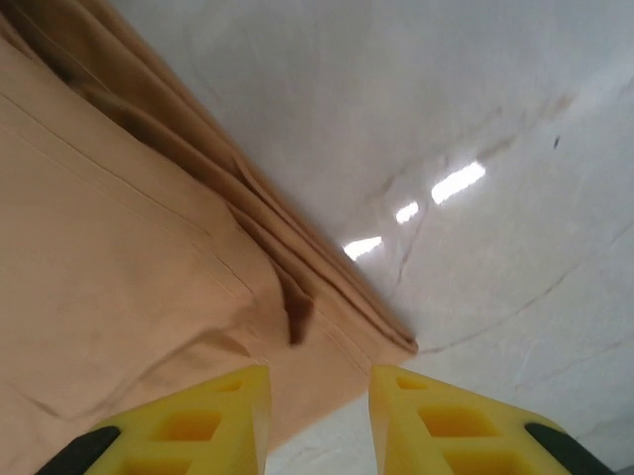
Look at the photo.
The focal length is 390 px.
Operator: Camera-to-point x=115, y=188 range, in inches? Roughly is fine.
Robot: around 4 inches
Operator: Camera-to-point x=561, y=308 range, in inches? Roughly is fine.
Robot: around 5 inches
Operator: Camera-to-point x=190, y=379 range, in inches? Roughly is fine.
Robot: around 6 inches
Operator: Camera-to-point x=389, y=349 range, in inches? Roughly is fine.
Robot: around 5 inches
